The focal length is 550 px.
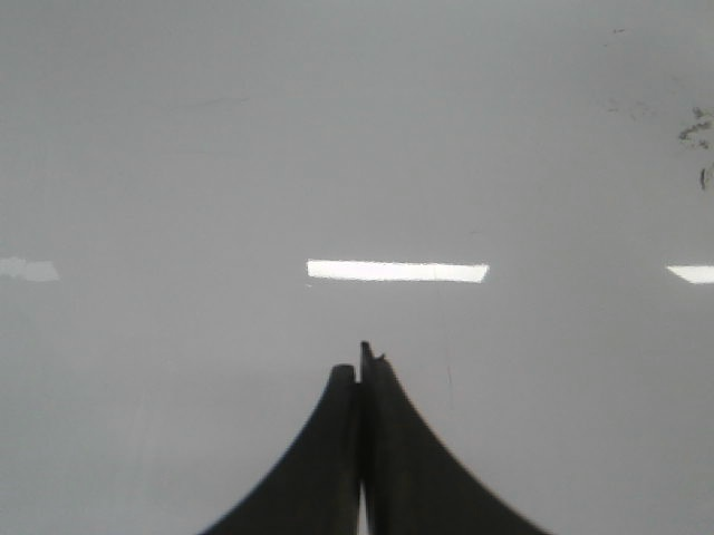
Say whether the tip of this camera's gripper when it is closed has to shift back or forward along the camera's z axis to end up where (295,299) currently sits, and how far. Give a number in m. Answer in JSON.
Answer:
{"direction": "forward", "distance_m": 0.250}

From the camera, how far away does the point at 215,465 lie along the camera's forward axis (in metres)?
0.36

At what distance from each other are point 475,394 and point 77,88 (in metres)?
0.34

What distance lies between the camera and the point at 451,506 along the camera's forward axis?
0.214ft

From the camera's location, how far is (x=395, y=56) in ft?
1.28

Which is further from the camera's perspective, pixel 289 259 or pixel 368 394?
pixel 289 259

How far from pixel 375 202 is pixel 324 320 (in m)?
0.09

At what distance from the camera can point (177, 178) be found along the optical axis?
1.232 feet

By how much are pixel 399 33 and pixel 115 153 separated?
0.21 metres

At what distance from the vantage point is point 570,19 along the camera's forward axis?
1.301ft

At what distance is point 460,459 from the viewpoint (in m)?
0.36

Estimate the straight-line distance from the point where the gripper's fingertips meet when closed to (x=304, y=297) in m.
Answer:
0.25

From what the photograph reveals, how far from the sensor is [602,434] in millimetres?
359

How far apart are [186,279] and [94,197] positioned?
0.276ft

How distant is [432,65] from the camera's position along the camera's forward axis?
0.39m

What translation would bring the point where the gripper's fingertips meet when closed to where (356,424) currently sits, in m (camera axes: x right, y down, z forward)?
(-0.003, -0.005, -0.029)

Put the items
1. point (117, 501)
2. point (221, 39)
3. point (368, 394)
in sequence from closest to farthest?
point (368, 394), point (117, 501), point (221, 39)

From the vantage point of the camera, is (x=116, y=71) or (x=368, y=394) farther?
(x=116, y=71)

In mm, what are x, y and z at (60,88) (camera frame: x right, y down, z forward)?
(-202, -115, 383)

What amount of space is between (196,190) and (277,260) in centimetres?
7.3

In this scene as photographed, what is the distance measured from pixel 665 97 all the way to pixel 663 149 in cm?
3.9

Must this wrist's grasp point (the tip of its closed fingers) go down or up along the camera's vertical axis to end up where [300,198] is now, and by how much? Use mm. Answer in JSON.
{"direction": "up", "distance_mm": 70}

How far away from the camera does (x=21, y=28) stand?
388mm

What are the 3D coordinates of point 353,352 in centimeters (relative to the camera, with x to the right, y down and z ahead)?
(0.0, 6.5, 36.4)

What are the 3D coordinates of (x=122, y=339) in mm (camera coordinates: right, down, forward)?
(-152, 56, 363)

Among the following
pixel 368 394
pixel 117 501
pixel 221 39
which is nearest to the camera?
pixel 368 394
